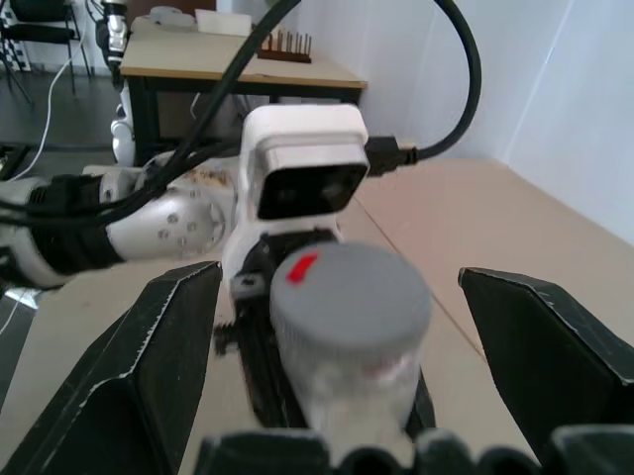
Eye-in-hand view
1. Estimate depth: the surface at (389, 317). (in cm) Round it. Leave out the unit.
11
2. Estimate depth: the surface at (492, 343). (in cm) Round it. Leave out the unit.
9
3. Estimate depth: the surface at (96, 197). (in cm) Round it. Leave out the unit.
23
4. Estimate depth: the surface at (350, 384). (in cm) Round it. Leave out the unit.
11
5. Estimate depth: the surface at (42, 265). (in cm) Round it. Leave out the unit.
23
